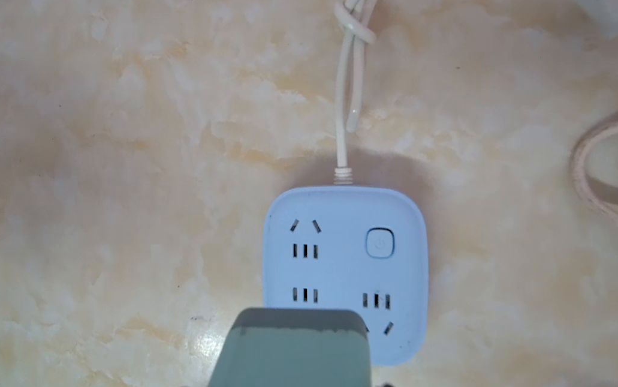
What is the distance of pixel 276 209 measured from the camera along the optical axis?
0.248m

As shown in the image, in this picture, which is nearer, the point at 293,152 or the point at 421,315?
the point at 421,315

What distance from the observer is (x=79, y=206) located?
311 mm

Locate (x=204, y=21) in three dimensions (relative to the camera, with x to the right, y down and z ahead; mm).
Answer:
(-77, -116, 285)

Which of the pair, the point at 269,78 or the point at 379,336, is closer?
the point at 379,336

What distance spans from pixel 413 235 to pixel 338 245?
0.043 metres

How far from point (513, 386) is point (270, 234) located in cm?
16.9

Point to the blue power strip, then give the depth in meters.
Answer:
[344,257], 0.241 meters

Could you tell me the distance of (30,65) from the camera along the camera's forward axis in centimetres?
31.6

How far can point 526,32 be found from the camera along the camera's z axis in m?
0.246

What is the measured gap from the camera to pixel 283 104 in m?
0.276

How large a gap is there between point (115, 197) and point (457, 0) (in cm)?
27.2

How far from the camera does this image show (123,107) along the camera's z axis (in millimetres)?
301

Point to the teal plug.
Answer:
(294, 376)

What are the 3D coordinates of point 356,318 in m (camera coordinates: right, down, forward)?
(0.015, 0.037, 0.131)

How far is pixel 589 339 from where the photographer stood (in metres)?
0.246

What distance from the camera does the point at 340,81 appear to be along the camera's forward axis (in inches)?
10.43

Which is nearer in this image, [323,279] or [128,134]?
[323,279]

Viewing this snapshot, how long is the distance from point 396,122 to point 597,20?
0.371 feet
